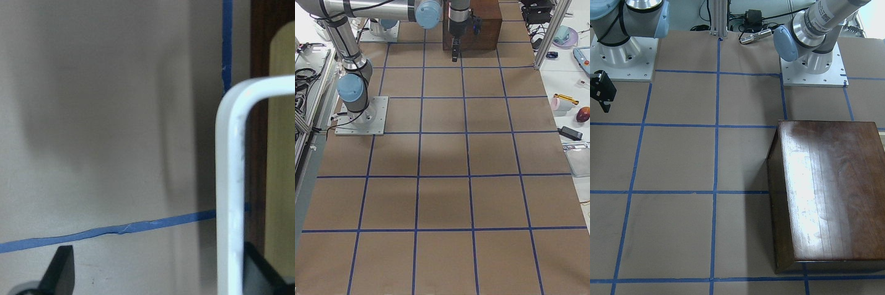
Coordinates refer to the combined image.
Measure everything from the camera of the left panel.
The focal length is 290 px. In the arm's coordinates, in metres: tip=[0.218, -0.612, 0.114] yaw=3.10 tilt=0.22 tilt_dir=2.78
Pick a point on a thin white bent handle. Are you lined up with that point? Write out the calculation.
Thin white bent handle: at (230, 185)
Where the gripper would land: (117, 188)
Error right in the picture ≈ 0.034 m
Error up in the picture ≈ 0.041 m
Picture right, in the arm's axes = (cos(yaw), sin(yaw)) = (cos(3.10), sin(3.10)) = (-0.999, 0.042)
Picture up, in the arm's axes = (-sin(yaw), cos(yaw)) = (-0.042, -0.999)
Move = error right × picture right + error up × picture up = 0.034 × (-0.999, 0.042) + 0.041 × (-0.042, -0.999) = (-0.036, -0.040) m
New position = tip + move = (0.218, -0.612) + (-0.036, -0.040) = (0.182, -0.652) m
Length of the move = √((-0.036)² + (-0.040)²) = 0.054 m
Lined up (within 0.02 m)? 0.054 ≥ 0.02, so no
